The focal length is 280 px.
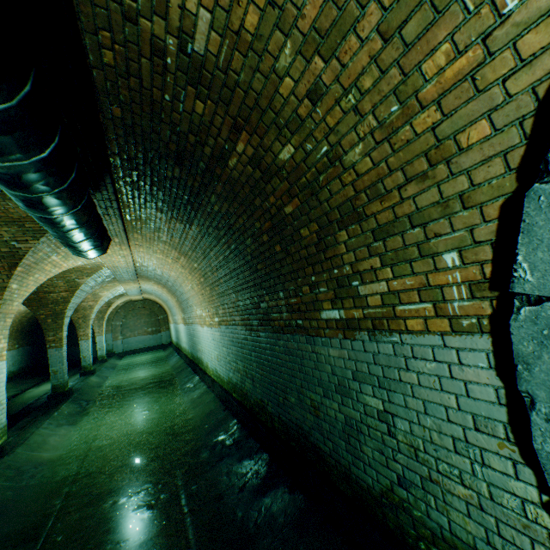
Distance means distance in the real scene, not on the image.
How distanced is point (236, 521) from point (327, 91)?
14.7ft

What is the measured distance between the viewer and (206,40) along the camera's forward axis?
188cm

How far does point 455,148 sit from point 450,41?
17.4 inches

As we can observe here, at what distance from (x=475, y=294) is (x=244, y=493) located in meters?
3.92

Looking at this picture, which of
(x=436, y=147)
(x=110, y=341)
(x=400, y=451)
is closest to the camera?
(x=436, y=147)

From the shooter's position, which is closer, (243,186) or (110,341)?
(243,186)

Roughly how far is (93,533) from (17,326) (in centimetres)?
1976

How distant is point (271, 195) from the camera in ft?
9.24

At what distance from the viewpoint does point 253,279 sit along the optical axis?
4.22 m

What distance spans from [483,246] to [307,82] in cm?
143

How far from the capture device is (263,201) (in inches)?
117

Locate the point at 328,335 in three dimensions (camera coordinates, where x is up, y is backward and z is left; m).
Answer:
(-0.60, -2.72, -0.53)

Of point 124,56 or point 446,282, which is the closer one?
point 446,282

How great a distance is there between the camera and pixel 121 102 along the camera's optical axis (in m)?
2.62

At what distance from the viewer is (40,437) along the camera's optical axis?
660 centimetres

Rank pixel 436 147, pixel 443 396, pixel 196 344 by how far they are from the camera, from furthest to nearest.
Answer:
pixel 196 344
pixel 443 396
pixel 436 147

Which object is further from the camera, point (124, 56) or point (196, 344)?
point (196, 344)

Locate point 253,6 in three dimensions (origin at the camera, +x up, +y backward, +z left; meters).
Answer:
(1.55, -1.59, 0.13)

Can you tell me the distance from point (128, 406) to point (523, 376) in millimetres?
10944

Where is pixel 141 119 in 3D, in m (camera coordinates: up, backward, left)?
(1.58, -2.80, 1.36)

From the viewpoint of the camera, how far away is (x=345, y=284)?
238 centimetres

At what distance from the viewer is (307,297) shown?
2.97 meters

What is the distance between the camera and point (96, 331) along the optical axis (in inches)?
749
